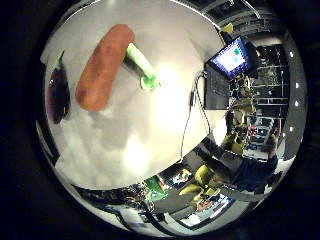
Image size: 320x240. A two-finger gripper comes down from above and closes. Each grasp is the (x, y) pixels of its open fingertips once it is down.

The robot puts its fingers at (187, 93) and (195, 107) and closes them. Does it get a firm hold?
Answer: Yes

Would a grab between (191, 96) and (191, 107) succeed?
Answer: No

